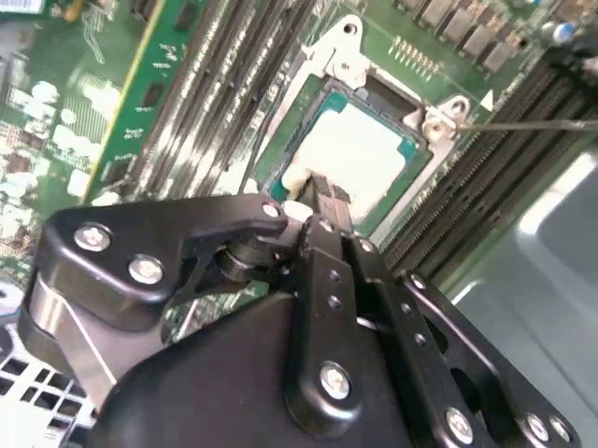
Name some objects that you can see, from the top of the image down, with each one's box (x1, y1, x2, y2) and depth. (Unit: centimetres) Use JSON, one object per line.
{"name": "green circuit board", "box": [0, 0, 554, 283], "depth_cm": 15.0}
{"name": "gray metal panel", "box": [448, 147, 598, 446], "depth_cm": 15.8}

